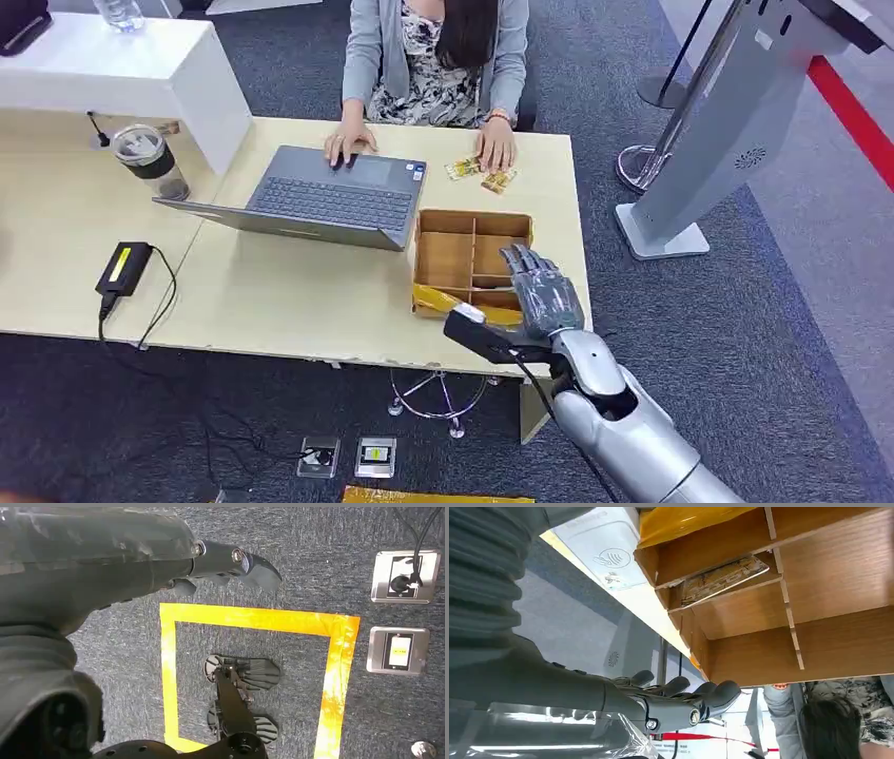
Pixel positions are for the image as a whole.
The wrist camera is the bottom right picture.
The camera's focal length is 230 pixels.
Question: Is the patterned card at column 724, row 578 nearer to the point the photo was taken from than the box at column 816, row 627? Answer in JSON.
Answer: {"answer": true}

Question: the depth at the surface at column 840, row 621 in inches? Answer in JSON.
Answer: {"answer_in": 8.5}

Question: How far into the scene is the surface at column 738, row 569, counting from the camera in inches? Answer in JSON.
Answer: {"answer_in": 5.5}

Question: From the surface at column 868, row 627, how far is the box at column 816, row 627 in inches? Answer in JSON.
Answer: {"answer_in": 1.6}

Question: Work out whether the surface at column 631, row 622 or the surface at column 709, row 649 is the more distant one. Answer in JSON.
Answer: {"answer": "surface at column 631, row 622"}

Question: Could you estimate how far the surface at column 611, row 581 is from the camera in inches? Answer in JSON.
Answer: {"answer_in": 10.1}

